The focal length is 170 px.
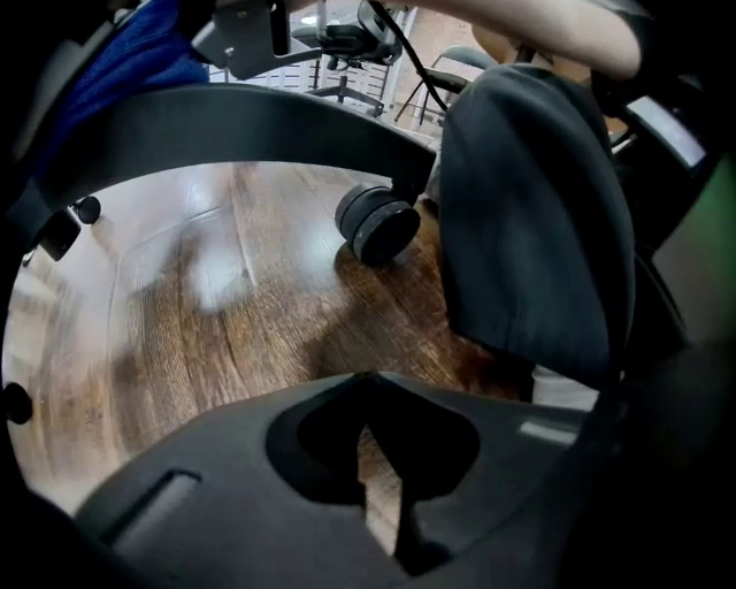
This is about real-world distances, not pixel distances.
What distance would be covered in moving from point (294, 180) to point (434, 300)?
23.9cm

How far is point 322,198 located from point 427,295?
0.550ft

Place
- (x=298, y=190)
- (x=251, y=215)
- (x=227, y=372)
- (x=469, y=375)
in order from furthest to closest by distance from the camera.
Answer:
(x=298, y=190), (x=251, y=215), (x=469, y=375), (x=227, y=372)

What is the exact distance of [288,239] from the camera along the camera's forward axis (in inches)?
6.03

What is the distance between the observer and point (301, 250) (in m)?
0.150

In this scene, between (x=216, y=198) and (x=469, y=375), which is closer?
(x=469, y=375)

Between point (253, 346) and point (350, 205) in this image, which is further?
point (350, 205)

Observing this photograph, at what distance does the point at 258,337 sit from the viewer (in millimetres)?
105

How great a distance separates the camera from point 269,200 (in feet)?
0.587

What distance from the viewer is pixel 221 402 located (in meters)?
0.078

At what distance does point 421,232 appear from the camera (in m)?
0.200

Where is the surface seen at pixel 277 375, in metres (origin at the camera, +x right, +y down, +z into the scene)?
(-0.055, 0.055, 0.096)

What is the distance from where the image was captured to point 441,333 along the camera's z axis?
0.135m

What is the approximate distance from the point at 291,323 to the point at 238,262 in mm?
77

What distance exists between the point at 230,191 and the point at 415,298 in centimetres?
26.5

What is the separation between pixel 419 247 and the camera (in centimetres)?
18.4

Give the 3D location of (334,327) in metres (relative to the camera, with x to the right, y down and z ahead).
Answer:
(-0.022, 0.027, 0.121)

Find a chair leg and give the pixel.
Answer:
(266, 121)
